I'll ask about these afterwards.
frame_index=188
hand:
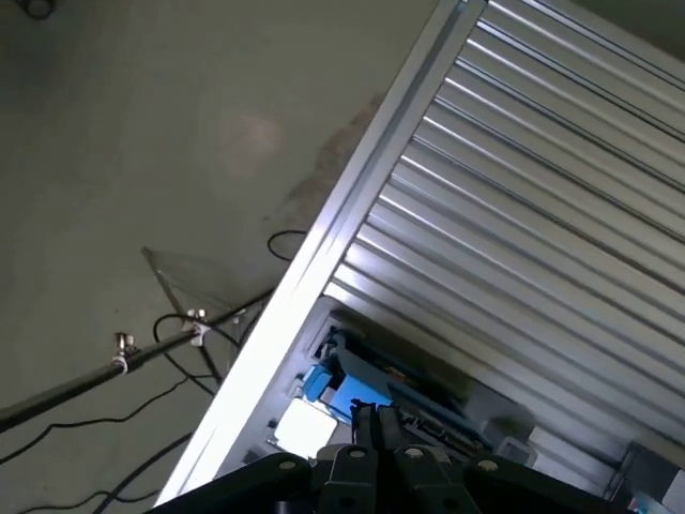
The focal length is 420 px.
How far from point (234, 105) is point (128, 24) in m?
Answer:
From point (128, 24) to point (234, 105) it is 0.41 meters.
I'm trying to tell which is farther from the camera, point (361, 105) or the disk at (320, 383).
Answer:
Between point (361, 105) and the disk at (320, 383), the greater distance from the camera belongs to point (361, 105).
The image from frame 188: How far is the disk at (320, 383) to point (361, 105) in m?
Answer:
As the crow flies, the disk at (320, 383) to point (361, 105) is 1.16 meters.
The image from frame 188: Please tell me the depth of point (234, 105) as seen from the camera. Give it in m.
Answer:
The camera is separated from point (234, 105) by 1.25 meters.
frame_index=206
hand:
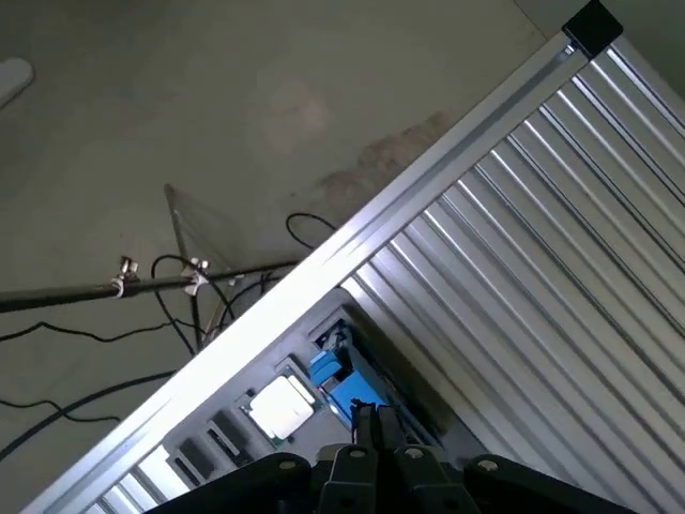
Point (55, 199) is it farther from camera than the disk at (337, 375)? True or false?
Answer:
true
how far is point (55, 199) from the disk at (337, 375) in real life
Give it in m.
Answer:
The disk at (337, 375) and point (55, 199) are 1.36 meters apart.
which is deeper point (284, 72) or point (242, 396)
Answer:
In terms of distance to the camera, between point (284, 72) and point (242, 396) the larger belongs to point (284, 72).
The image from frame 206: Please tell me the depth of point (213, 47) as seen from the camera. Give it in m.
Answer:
Point (213, 47) appears at a camera distance of 1.25 meters.
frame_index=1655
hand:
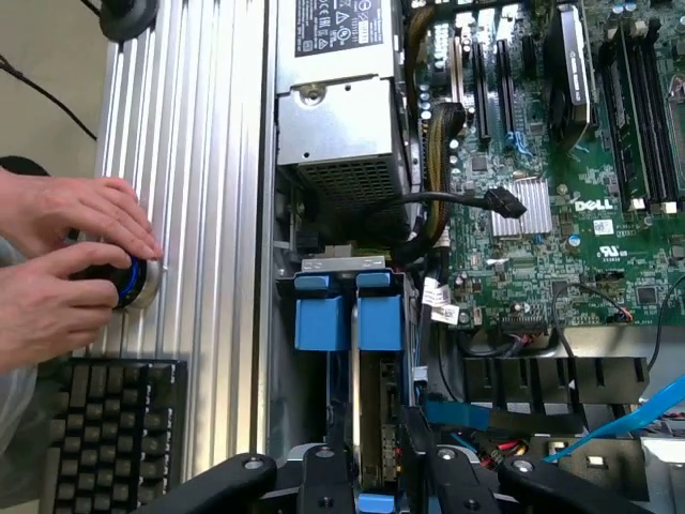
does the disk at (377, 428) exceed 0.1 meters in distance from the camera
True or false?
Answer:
true
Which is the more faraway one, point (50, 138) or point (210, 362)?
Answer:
When point (50, 138) and point (210, 362) are compared by camera distance, the farther is point (50, 138).
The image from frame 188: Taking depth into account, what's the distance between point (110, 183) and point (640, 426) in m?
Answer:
The distance separating point (110, 183) and point (640, 426) is roughly 1.35 meters.
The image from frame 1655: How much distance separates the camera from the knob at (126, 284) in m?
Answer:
Measured from the camera, the knob at (126, 284) is 0.40 meters away.
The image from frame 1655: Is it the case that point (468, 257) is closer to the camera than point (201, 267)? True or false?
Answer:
true
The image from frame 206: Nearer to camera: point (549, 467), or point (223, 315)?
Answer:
Of point (549, 467) and point (223, 315), nearest the camera position is point (549, 467).
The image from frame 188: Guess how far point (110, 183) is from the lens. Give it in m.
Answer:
Relative to the camera, point (110, 183) sits at a depth of 1.24 meters.
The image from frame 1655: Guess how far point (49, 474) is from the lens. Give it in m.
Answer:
The image puts point (49, 474) at a depth of 0.37 meters.
